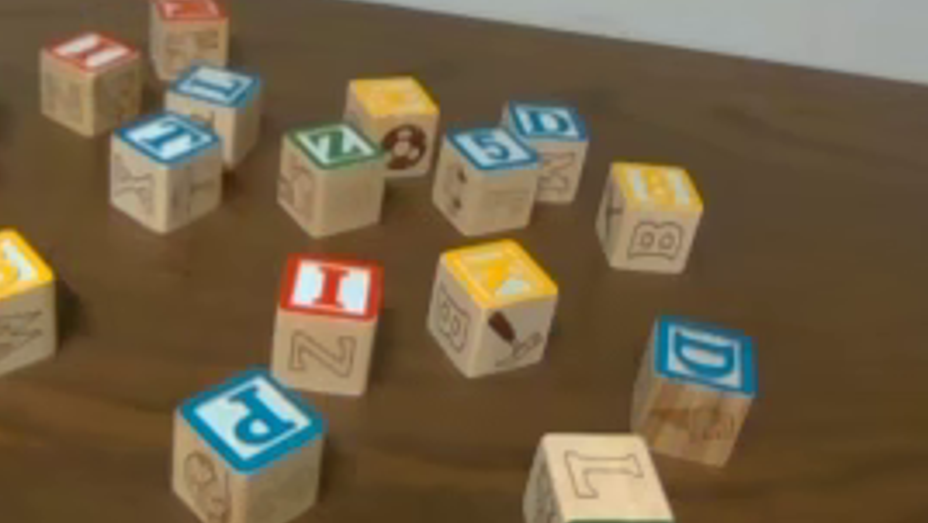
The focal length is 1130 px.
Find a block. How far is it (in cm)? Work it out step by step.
Location: (247, 427)
Edge pixels: (189, 399), (302, 511)
Apparent span = √((302 - 189)² + (511 - 399)²) = 159 px
Real span ≈ 4.3 cm
Depth = focal length · real span / apparent span = 1130 · 4.3 / 159 = 30.6 cm
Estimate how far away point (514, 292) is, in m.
0.359
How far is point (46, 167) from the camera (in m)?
0.438
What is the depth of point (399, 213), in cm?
44.6
